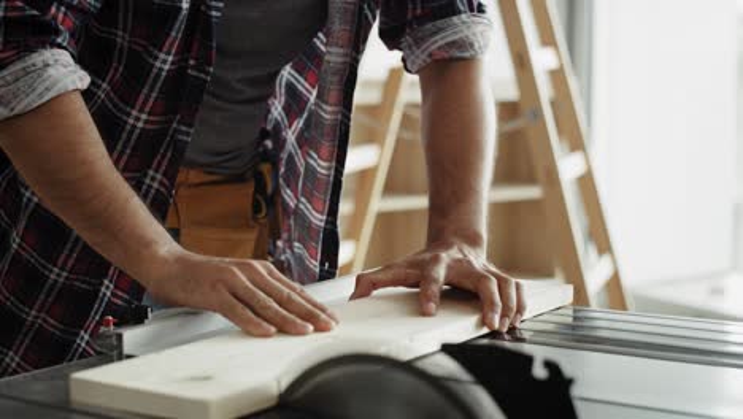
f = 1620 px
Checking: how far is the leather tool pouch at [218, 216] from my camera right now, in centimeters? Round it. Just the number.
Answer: 186
